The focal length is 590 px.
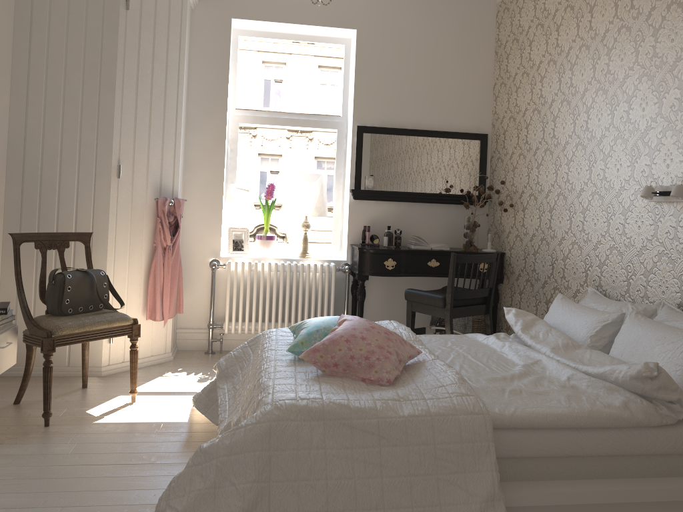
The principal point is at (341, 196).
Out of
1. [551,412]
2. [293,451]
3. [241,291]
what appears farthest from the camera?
[241,291]

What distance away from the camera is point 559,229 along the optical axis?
359 centimetres

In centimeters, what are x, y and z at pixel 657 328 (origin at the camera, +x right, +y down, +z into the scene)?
(122, 51, 228)

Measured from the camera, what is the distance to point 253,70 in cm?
470

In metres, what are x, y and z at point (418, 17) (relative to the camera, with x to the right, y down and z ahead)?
(0.60, -1.41, 4.62)

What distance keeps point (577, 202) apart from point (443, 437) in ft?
6.84

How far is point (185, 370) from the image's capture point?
382 cm

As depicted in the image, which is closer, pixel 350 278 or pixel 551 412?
pixel 551 412

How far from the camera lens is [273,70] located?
473cm

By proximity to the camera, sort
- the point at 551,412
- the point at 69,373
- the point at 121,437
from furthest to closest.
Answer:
the point at 69,373 > the point at 121,437 > the point at 551,412

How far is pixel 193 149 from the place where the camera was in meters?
4.35

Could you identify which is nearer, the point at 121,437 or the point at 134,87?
the point at 121,437

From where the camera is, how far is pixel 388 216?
4569 millimetres

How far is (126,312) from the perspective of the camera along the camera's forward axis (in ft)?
12.3

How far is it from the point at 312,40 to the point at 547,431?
3.62 m

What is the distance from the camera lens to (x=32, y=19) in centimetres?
359

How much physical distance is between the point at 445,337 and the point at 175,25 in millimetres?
2706

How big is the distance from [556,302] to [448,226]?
166 cm

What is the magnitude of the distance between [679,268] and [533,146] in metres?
1.56

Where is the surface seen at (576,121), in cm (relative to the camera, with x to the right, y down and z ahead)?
(138, -45, 346)

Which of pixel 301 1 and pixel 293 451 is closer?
pixel 293 451

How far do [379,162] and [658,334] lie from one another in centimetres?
261

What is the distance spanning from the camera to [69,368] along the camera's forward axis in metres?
3.59
